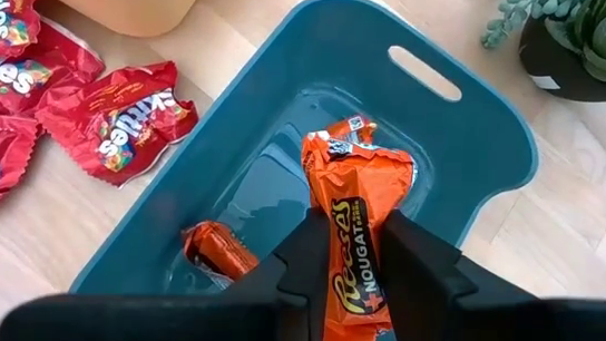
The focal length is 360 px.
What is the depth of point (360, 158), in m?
0.103
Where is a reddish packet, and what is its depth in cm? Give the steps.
Position in the image: (114, 120)
Endpoints: (64, 148), (173, 96)
Span in pixels = sqrt((173 - 64)**2 + (148 - 96)**2) = 121 px
Physical span ~ 6.6 cm
Distance = focal length * physical span / span in pixels = 360 * 6.6 / 121 = 19.6 cm
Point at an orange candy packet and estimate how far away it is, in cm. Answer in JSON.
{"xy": [359, 173], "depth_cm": 9.8}
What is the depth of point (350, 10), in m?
0.182
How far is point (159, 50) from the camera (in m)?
0.236
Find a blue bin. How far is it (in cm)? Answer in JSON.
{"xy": [322, 76], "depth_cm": 23.5}
